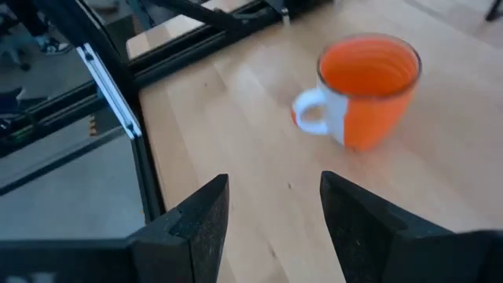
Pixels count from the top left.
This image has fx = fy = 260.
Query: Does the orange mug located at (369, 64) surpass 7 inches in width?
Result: no
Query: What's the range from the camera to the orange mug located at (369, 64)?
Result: 0.26 meters
